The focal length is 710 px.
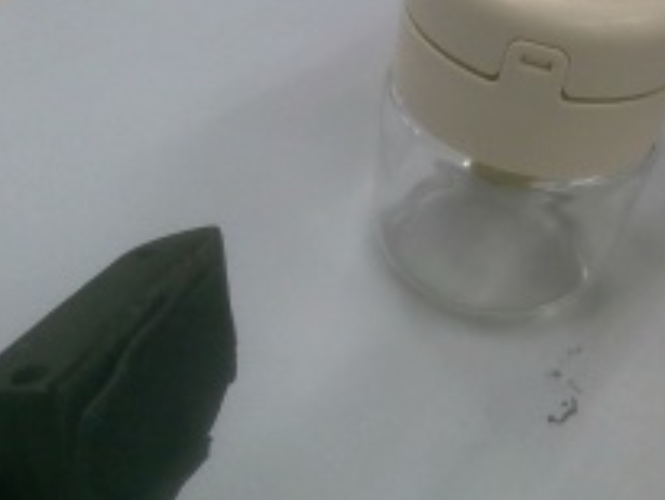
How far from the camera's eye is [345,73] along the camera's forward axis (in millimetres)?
319

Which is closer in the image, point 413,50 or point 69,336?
point 69,336

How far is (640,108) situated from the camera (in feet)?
0.537

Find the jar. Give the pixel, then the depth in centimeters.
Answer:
[504, 222], 19.3 centimeters

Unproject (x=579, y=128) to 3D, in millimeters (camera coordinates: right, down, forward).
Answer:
(60, -30, 163)

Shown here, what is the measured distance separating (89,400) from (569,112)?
0.129 metres

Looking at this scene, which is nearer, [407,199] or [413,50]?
[413,50]

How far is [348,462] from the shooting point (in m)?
0.200

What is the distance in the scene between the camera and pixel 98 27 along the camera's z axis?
33.3 centimetres

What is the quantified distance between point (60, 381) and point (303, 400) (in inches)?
6.01

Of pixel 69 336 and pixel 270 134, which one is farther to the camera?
pixel 270 134

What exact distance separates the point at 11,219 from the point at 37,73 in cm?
8.2

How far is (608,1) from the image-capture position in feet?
0.487

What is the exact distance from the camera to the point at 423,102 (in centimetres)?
18.1

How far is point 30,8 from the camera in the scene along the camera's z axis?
1.116ft

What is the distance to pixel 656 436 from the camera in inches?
8.06

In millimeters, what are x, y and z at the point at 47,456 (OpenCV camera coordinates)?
(-24, 17, 66)

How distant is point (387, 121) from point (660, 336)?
0.391 feet
